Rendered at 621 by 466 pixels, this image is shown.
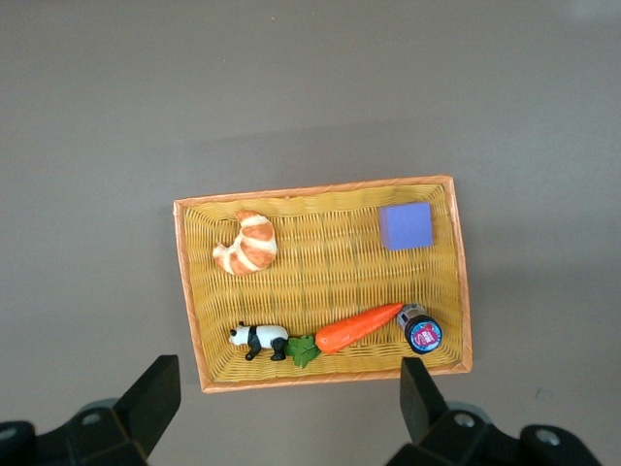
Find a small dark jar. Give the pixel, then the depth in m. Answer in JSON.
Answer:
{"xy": [422, 331], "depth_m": 0.506}

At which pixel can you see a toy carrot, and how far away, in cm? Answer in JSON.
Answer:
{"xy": [358, 327], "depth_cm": 56.6}

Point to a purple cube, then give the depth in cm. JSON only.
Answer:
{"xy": [407, 226], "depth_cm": 52.0}

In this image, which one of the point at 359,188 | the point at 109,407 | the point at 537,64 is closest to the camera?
the point at 109,407

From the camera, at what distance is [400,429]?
0.612 metres

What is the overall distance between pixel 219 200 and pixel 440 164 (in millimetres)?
338

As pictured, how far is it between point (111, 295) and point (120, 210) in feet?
0.457

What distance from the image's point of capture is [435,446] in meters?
0.093

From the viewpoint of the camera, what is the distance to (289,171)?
587 millimetres

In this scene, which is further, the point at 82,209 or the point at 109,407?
the point at 82,209

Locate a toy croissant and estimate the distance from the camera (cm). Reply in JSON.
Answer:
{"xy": [247, 244], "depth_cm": 54.3}

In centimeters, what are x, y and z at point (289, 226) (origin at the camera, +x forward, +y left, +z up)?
(58.8, 3.7, 1.6)

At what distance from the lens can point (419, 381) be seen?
129 millimetres

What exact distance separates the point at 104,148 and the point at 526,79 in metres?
0.664

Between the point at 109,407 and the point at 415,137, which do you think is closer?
the point at 109,407

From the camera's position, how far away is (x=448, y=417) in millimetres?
108

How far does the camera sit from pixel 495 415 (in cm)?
60.7

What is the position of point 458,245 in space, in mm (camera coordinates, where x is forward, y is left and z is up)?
(520, -201, -11)

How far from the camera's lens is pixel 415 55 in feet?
1.874

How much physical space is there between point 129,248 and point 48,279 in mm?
145

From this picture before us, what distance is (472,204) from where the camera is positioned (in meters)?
0.585
